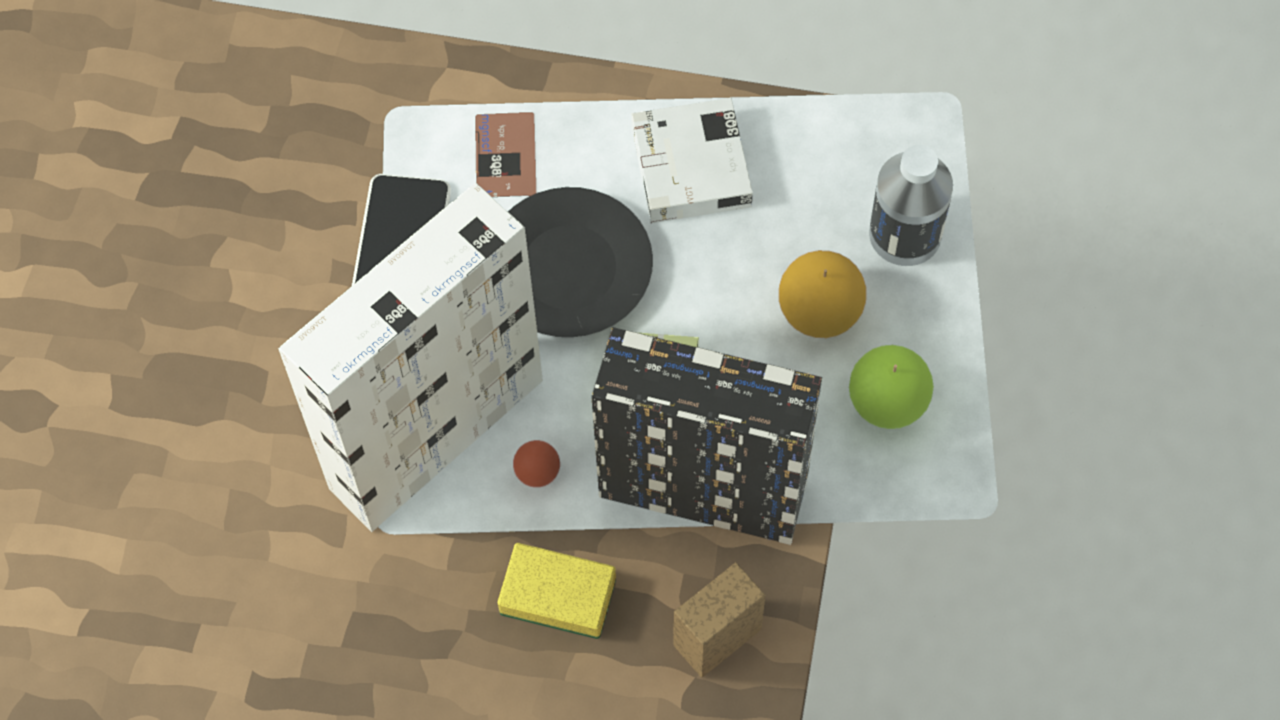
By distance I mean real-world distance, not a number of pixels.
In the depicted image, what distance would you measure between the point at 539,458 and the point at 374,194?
0.309m

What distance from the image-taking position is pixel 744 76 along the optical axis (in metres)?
3.239

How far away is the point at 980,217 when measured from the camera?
3145mm

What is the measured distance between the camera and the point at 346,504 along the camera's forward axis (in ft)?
6.485

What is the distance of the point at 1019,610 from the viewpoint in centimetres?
291.8

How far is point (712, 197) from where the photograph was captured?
6.797 feet

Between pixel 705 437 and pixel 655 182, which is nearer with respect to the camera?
pixel 705 437

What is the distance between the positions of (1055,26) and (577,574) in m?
1.610

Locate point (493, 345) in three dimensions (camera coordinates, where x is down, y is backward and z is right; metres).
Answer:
(-0.012, -1.888, -0.117)

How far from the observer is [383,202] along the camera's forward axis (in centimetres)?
209.5

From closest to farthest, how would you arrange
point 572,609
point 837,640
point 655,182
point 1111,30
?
1. point 572,609
2. point 655,182
3. point 837,640
4. point 1111,30

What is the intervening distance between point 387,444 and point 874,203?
18.82 inches

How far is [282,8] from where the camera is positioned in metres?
3.293

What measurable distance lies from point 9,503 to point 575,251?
529 millimetres

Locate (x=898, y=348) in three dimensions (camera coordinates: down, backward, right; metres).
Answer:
(-0.010, -1.977, 0.216)

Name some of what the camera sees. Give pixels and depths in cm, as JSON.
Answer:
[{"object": "box", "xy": [418, 356], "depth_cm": 179.0}]

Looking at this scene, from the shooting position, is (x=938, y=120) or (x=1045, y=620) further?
(x=1045, y=620)

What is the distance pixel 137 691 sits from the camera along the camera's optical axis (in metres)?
1.921
